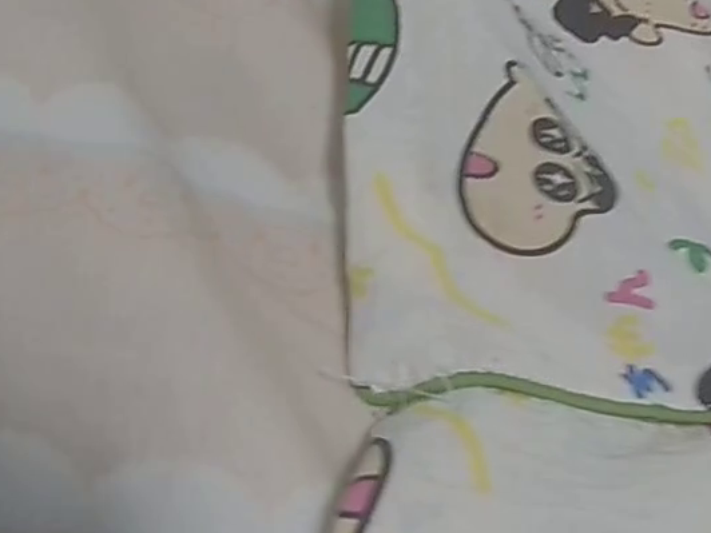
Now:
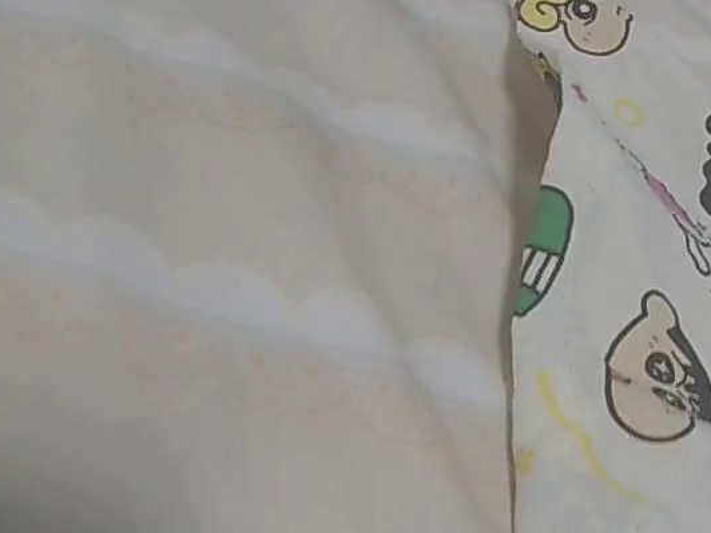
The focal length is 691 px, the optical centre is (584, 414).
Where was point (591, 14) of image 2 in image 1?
out of view
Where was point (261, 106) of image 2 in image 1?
out of view
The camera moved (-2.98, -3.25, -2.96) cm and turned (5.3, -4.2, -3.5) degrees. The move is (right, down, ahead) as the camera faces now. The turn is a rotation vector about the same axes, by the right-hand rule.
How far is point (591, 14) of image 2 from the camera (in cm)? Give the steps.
Same point in image 1: out of view, so can't triangulate
Depth by eye: about 23.4 cm
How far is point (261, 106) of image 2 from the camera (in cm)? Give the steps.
Same point in image 1: out of view, so can't triangulate
Depth by eye: about 17.1 cm
